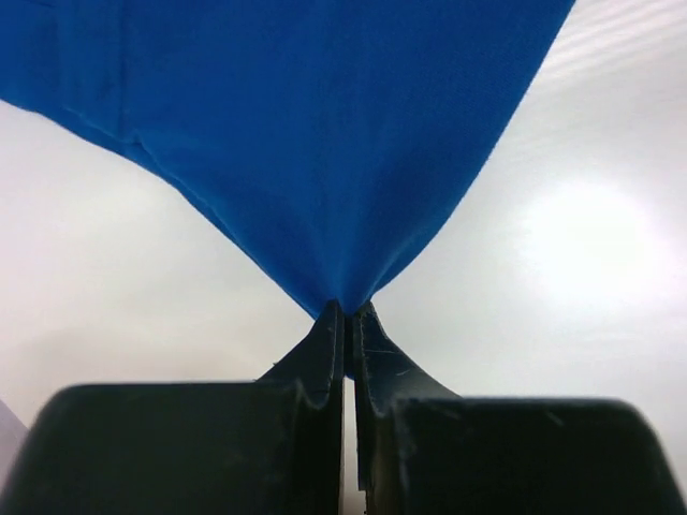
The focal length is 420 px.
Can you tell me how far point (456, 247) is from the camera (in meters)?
0.227

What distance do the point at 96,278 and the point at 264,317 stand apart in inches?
5.06

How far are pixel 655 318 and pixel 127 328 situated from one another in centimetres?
34.4

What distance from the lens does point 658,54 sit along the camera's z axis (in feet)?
0.555

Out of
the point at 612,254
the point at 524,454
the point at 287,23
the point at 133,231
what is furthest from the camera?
the point at 133,231

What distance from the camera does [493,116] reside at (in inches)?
7.55

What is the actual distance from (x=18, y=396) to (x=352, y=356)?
44.2 cm

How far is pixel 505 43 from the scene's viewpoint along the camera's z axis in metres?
0.176

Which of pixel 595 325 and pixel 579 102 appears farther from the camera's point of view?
pixel 595 325

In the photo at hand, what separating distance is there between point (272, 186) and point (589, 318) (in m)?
0.186

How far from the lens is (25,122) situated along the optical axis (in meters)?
0.251

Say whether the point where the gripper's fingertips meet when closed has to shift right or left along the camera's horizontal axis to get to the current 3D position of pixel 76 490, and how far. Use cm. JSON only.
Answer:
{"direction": "left", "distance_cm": 2.0}

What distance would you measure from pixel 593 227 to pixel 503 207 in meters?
0.044

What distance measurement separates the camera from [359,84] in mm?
189

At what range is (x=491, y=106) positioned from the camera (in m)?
0.190

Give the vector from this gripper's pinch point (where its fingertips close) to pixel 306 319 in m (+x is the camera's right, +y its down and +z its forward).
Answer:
(-0.028, 0.020, 0.122)

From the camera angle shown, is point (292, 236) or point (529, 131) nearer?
point (529, 131)

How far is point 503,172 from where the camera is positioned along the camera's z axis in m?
0.203

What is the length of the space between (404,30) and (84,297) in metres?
0.286

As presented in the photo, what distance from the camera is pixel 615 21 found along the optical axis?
0.549ft

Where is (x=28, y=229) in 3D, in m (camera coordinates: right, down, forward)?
(-0.224, -0.020, 0.290)

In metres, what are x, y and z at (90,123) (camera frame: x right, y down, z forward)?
(-0.141, -0.073, 0.226)

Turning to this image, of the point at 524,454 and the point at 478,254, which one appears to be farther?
the point at 478,254

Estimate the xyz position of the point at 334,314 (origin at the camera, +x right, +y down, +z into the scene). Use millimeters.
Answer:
(-4, 17, 127)

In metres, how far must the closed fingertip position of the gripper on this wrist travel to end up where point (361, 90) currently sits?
0.104

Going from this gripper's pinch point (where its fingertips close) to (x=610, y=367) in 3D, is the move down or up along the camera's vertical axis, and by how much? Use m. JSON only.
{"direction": "down", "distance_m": 0.044}

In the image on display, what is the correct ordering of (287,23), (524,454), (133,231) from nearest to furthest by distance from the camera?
1. (524,454)
2. (287,23)
3. (133,231)
